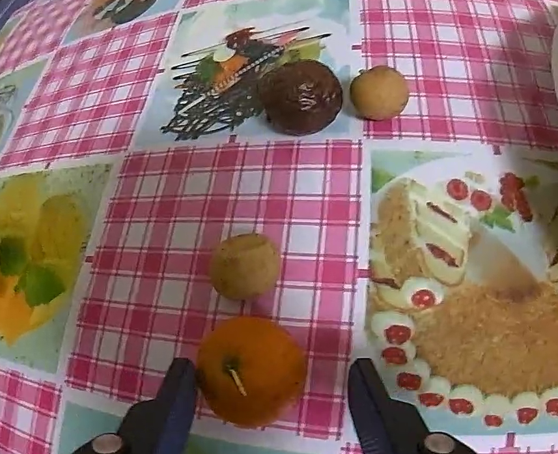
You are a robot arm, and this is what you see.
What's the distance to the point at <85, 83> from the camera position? 248 mm.
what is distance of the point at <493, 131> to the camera 163 mm.
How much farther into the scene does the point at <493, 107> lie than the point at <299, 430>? 41 mm.
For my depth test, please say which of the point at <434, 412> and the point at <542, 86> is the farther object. The point at <542, 86>.
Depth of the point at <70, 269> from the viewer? 180 mm.
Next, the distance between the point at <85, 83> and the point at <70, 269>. 145 mm.
